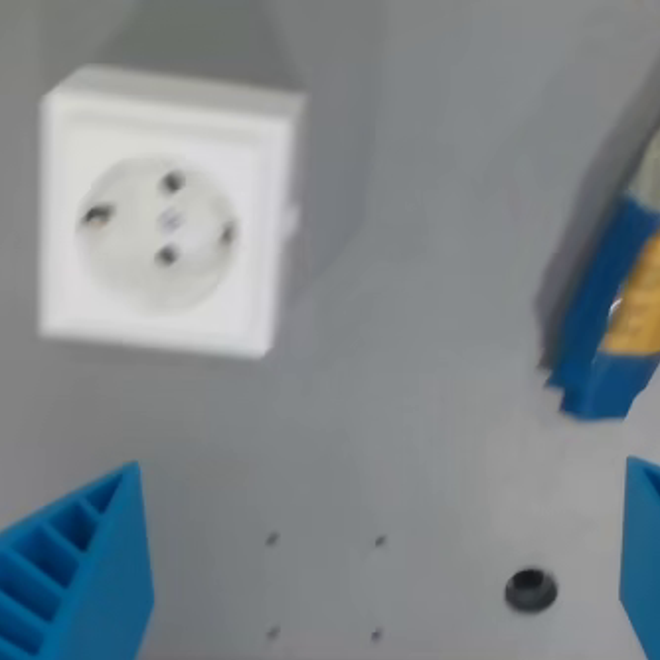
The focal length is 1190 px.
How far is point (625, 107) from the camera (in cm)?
34.4
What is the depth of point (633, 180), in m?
0.337
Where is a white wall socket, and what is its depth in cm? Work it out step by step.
Pixel: (170, 212)
Opposite edges: (152, 345), (179, 76)
Apparent size = sqrt((179 - 152)^2 + (345 - 76)^2) = 270 px
Physical size: about 7.7 cm
Distance = focal length * physical size / apparent size = 1190 * 7.7 / 270 = 33.9 cm
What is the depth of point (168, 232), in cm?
32.6
